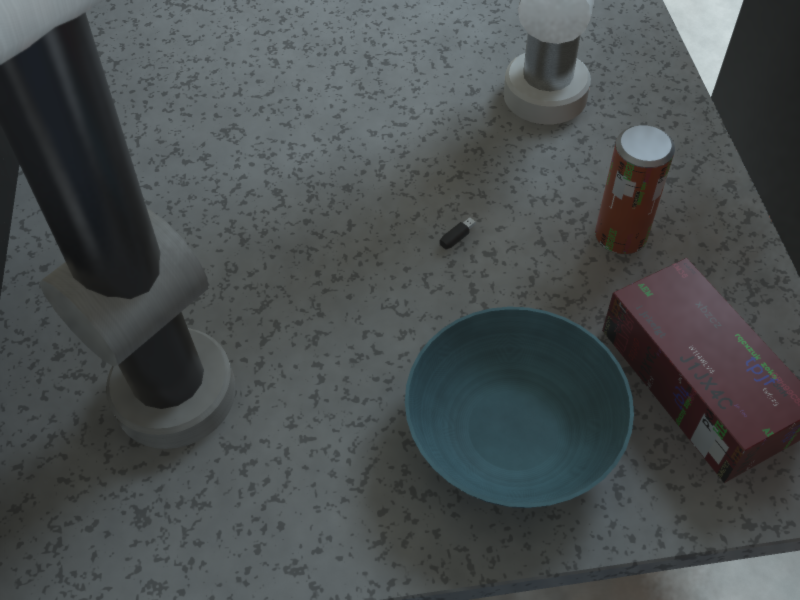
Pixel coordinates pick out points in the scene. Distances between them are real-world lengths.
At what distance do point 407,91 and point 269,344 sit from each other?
0.375m

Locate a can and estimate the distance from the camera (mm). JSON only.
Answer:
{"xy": [633, 188], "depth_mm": 838}

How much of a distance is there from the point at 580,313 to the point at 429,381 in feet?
0.584

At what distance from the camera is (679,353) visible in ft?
2.551

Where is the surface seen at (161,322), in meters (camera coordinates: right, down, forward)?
(-0.181, 0.017, 0.690)

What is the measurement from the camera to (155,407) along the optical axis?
0.791 meters

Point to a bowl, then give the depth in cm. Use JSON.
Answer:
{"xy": [519, 407], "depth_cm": 81.8}

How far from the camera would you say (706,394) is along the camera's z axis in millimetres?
754

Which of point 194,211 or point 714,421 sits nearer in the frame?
point 714,421

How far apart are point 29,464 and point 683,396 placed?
0.573 m

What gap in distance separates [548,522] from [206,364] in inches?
12.95

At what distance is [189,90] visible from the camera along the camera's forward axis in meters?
1.079

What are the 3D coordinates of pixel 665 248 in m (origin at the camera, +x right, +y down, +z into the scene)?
(0.270, -0.052, 0.924)

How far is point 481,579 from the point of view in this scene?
0.733 m

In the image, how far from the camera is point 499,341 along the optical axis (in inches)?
32.68

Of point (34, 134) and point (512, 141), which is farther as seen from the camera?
point (512, 141)

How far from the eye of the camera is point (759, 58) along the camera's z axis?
143.1 cm

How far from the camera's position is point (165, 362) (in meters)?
0.740

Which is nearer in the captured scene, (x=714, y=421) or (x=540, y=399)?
(x=714, y=421)
